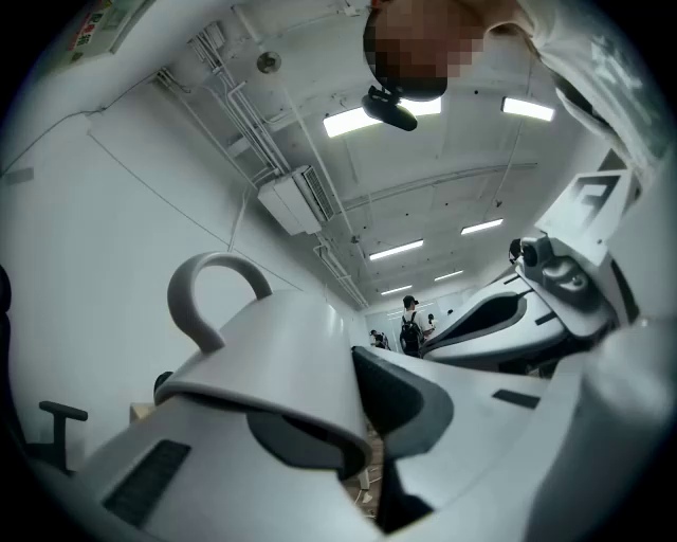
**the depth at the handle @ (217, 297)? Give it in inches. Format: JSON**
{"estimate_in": 48.1}

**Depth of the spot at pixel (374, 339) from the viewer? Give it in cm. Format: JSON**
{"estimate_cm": 531.6}

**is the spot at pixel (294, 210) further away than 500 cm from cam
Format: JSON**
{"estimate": false}

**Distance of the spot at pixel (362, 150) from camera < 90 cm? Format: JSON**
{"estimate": false}

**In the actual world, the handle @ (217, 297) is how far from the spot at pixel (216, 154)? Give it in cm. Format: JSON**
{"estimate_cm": 174.3}

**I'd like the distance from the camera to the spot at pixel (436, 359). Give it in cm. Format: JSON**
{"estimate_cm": 10.2}

